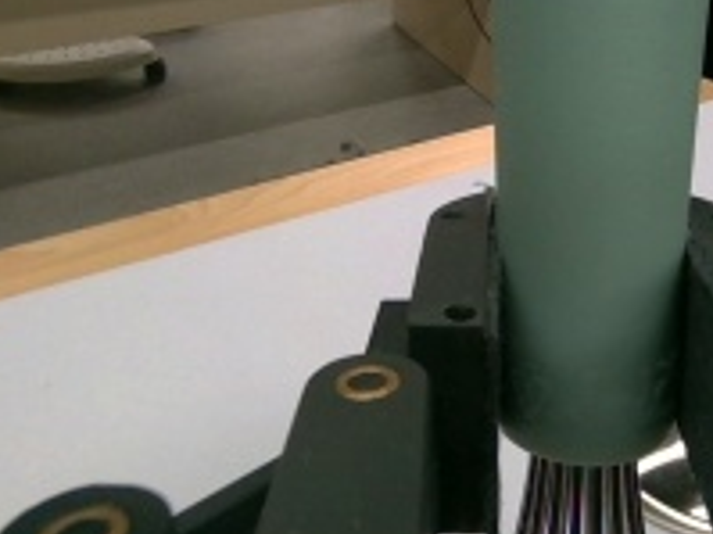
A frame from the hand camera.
Q1. Please tell me the depth of the surface at (671, 26) as seen from the camera. Round it.
A1. 0.07 m

Q2. Please tell me the depth of the surface at (166, 69) as seen from the camera. Round it.
A2. 1.93 m

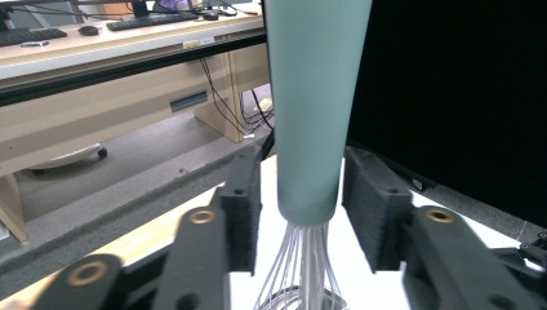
Q3. Please tell me the depth of the surface at (81, 40) as seen from the camera. Round it.
A3. 1.11 m

Q4. Please tell me the depth of the surface at (170, 47) as seen from the camera. Round it.
A4. 1.21 m

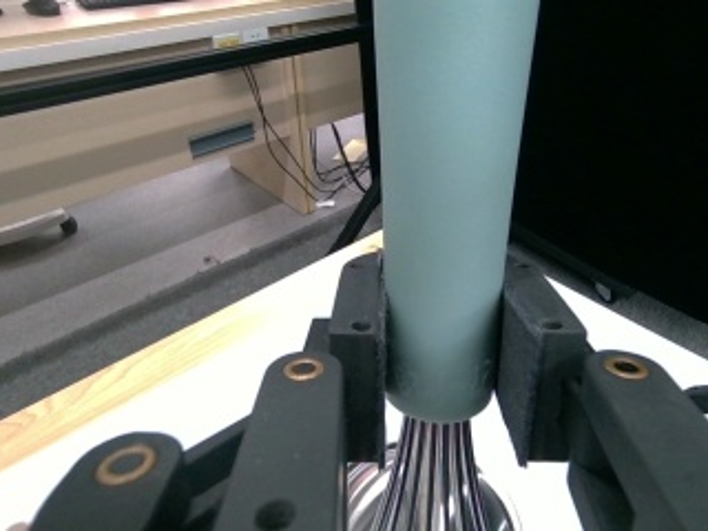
Q5. Please tell me the depth of the surface at (63, 295) as seen from the camera. Round it.
A5. 1.47 m

Q6. Please tell me the depth of the surface at (293, 284) as seen from the camera. Round it.
A6. 0.57 m

